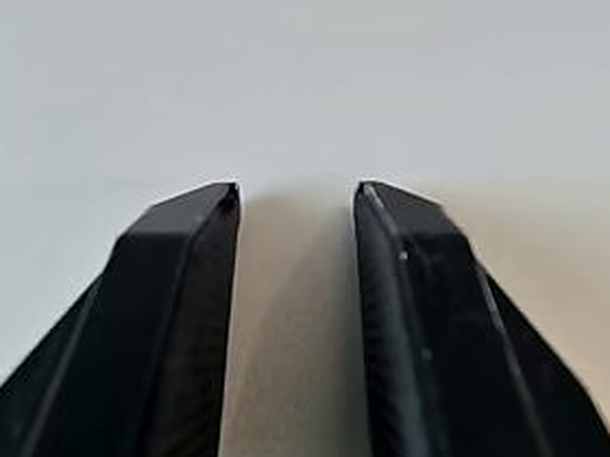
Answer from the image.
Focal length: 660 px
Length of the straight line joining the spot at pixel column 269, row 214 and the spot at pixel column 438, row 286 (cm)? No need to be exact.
4 centimeters
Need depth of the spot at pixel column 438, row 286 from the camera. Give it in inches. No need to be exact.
3 inches
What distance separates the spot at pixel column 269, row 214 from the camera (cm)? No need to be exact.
10 centimeters
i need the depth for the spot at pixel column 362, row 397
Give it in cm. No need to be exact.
9 centimeters
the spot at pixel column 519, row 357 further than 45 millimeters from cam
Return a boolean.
true
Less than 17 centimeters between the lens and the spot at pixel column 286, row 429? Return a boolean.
true
